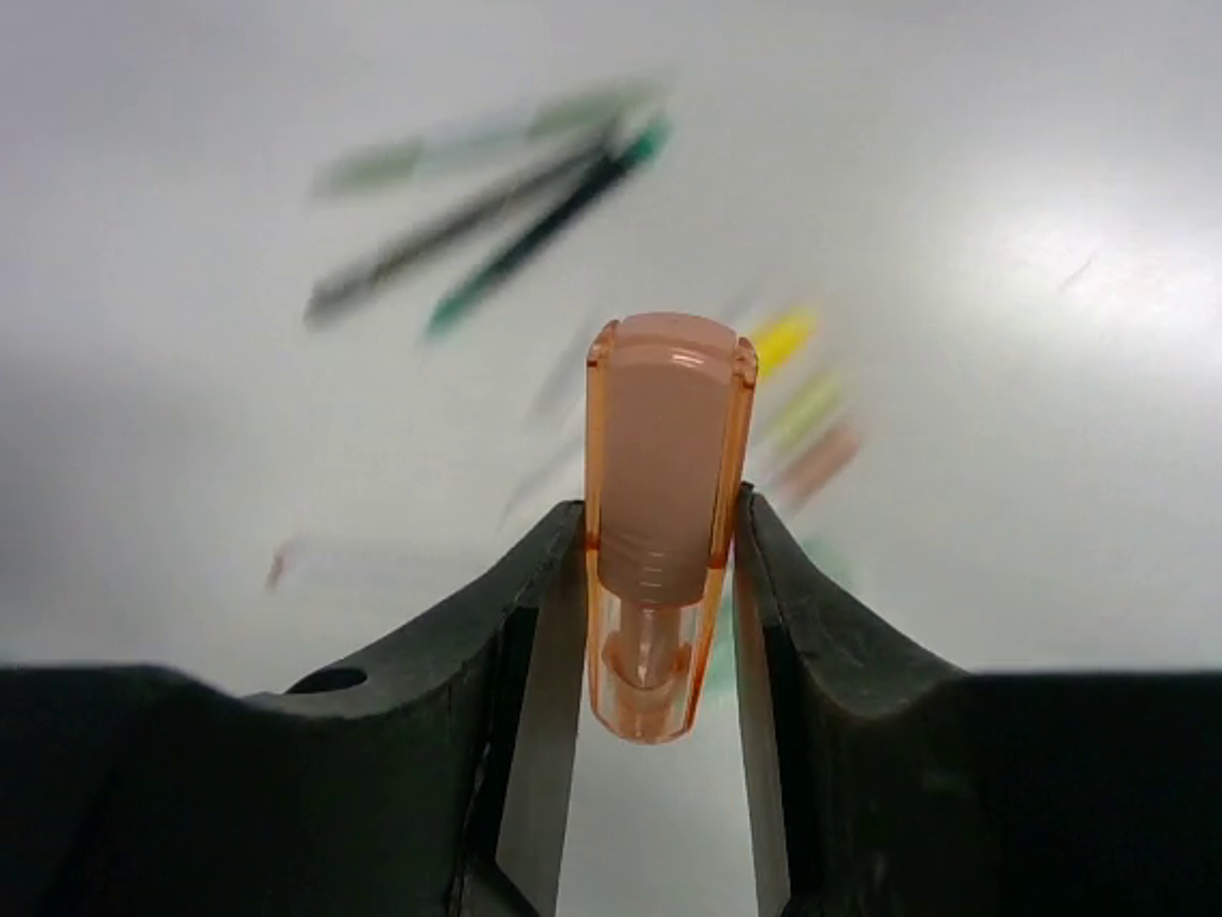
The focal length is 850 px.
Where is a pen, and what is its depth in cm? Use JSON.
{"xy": [613, 166], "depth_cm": 31.5}
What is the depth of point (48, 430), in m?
0.363
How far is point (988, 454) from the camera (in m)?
0.285
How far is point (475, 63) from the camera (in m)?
0.330
